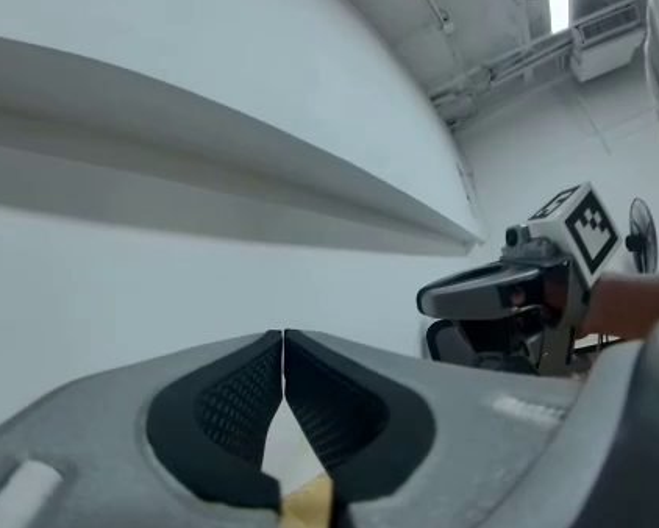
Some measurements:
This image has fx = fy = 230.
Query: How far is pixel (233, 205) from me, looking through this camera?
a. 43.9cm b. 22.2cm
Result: a
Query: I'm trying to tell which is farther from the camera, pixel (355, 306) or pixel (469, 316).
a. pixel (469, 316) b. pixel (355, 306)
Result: b
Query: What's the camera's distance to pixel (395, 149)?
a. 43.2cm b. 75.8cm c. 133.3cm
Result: b
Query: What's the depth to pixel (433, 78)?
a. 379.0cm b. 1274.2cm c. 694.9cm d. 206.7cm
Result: d
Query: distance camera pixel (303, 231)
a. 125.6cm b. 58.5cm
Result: b
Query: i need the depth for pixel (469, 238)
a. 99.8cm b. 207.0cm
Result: b
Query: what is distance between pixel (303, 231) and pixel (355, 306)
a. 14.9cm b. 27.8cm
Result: b
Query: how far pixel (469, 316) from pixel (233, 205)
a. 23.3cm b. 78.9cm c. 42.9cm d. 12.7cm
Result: c
